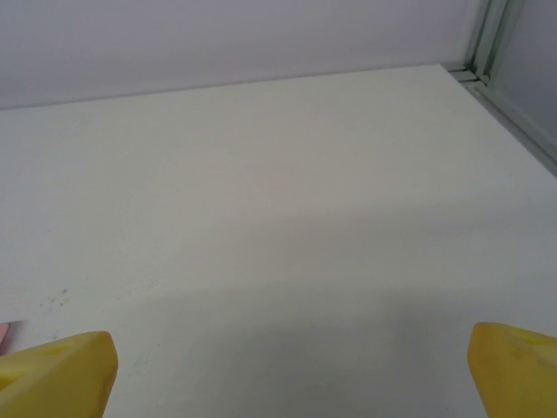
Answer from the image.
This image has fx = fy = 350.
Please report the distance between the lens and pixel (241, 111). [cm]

35.0

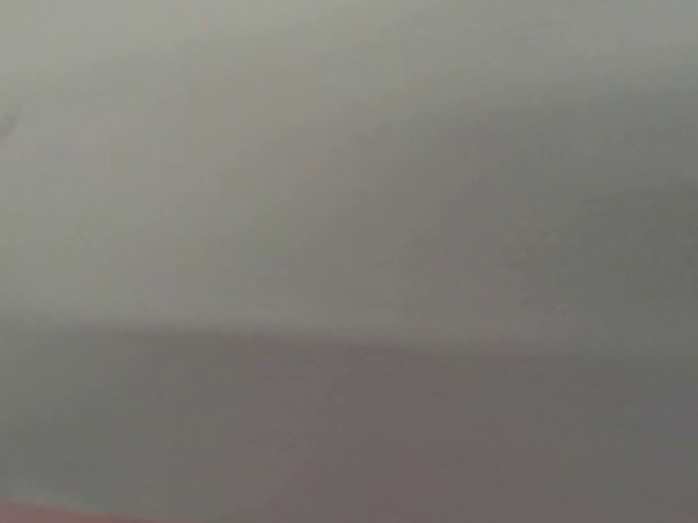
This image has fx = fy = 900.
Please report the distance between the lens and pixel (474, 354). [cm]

23.7

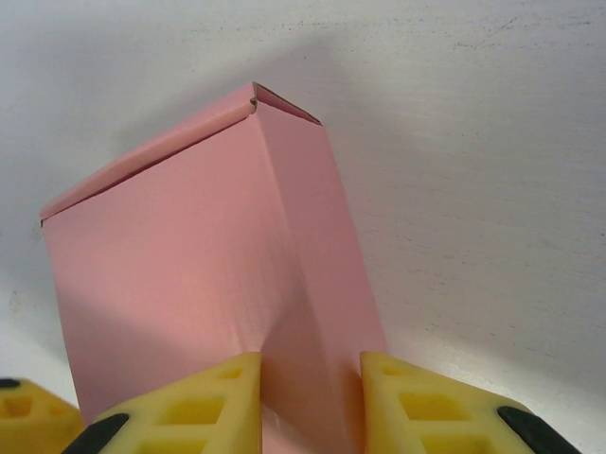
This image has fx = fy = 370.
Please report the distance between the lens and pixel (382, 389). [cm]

7.2

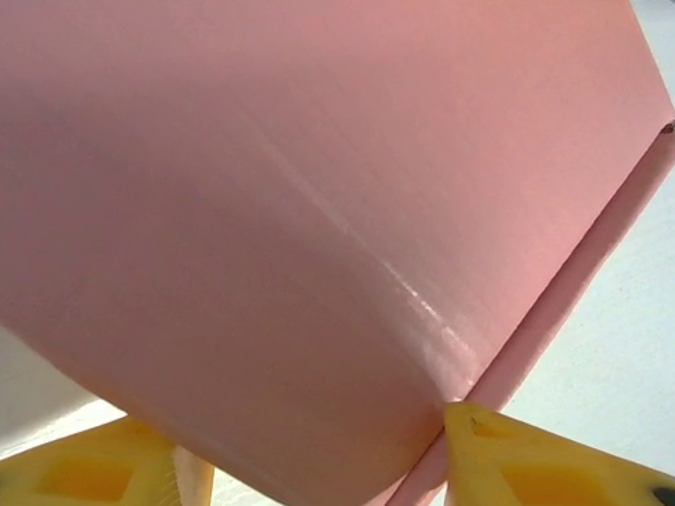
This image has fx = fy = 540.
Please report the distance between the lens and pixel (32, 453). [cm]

7.2

